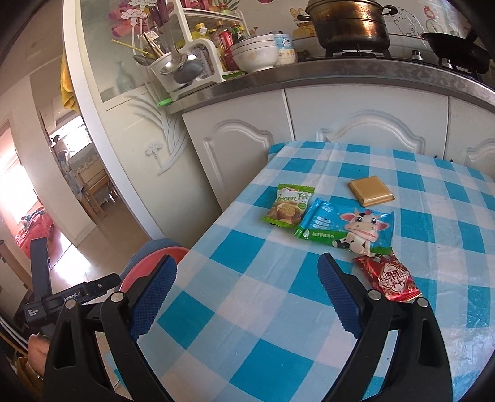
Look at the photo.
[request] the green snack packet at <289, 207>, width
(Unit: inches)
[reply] 1.7 in
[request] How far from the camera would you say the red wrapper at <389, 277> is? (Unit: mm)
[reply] 134 mm
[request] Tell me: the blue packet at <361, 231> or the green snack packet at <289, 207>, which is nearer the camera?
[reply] The blue packet
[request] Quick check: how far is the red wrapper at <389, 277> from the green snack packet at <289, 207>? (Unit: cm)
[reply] 15.3 cm
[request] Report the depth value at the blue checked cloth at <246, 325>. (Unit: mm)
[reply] 159 mm
